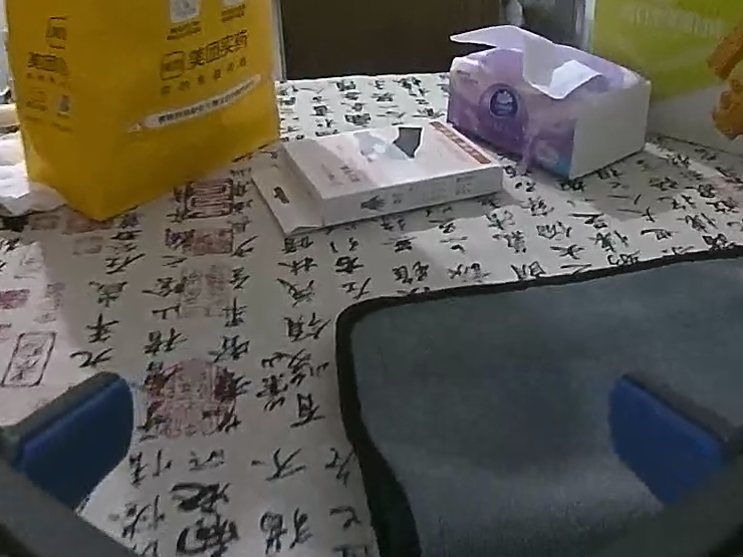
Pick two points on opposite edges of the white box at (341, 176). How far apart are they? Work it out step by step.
Real size ≈ 15.6 cm
Edge pixels: (262, 192), (482, 149)
Size in the image = √((482 − 262)² + (192 − 149)²) = 224 px
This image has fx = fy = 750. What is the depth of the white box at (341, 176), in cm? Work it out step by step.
Distance from the camera = focal length × real size ÷ size in the image = 750 × 15.6 ÷ 224 = 52.2 cm
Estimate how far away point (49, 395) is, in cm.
33.5
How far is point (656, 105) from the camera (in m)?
0.60
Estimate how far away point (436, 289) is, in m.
0.42
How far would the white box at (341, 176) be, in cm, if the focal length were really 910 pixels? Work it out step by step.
Distance from the camera = focal length × real size ÷ size in the image = 910 × 15.6 ÷ 224 = 63.4 cm
